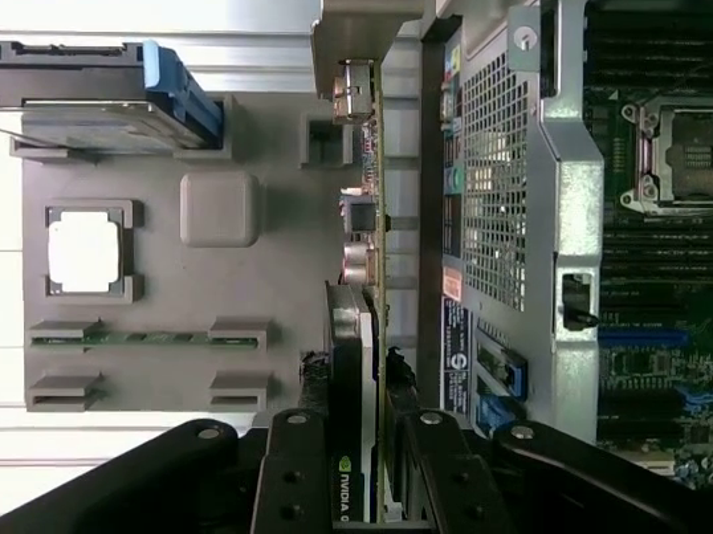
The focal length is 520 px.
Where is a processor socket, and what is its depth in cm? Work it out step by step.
Pixel: (692, 142)
Edge pixels: (687, 98), (687, 215)
Apparent size = 215 − 98 = 117 px
Real size ≈ 7.5 cm
Depth = focal length × real size ÷ apparent size = 520 × 7.5 ÷ 117 = 33.3 cm
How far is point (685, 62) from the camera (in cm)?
32.9
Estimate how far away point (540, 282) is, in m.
0.19
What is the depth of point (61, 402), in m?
0.32
